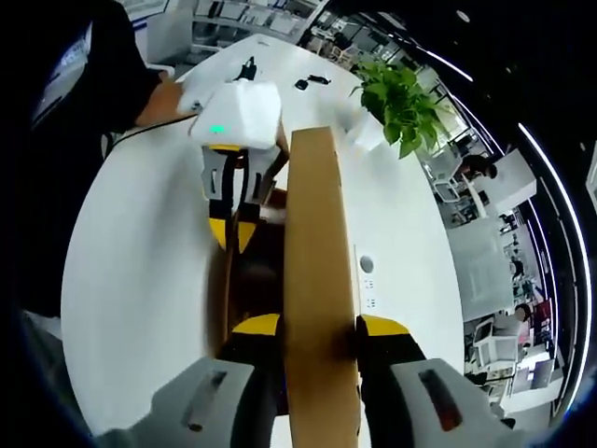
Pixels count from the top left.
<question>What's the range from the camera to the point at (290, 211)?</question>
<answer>14.2 cm.</answer>
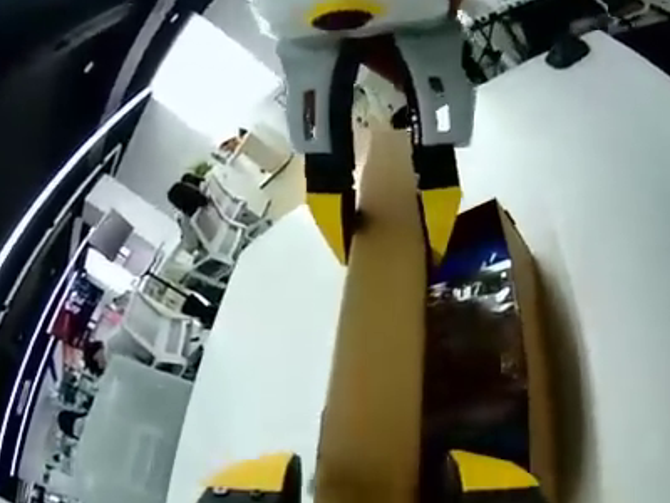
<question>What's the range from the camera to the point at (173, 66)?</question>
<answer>440.2 cm.</answer>
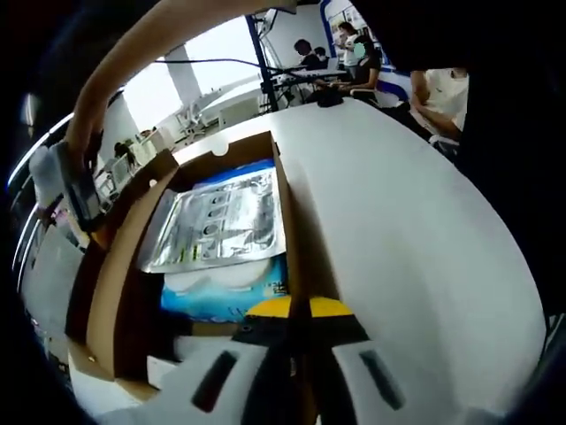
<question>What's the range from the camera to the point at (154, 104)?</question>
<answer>310.9 cm.</answer>
